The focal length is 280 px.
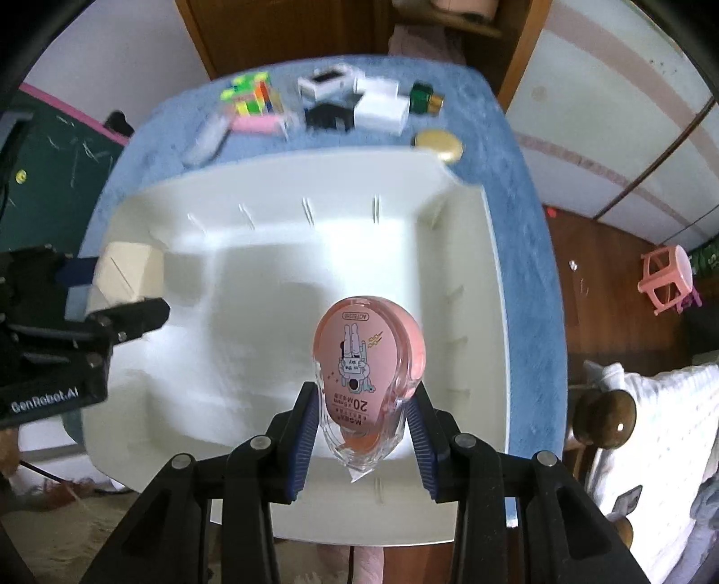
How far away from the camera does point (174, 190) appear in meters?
0.171

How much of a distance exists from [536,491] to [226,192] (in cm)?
25.3

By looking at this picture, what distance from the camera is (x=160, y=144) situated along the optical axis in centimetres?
28.4

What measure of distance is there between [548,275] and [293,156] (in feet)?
0.805

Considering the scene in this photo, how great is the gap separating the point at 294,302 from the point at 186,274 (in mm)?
123

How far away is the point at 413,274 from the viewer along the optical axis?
0.226m

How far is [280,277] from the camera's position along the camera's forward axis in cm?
22.9

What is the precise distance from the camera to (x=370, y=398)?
96mm

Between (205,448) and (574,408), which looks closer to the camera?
(205,448)

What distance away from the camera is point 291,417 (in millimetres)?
90

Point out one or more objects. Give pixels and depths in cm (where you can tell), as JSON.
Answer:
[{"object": "pink plastic stool", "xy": [667, 279]}, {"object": "tray", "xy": [489, 314], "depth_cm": 14.7}]

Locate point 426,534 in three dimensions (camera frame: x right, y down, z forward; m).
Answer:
(0.034, 0.119, 0.115)

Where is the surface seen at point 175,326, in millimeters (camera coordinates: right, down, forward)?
(-180, 8, 223)

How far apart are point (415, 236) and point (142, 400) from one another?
308mm

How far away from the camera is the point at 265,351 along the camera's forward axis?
21.6cm

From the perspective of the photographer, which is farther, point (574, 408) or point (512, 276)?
point (574, 408)

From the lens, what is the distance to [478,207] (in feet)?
0.499

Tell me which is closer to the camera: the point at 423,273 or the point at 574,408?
the point at 423,273
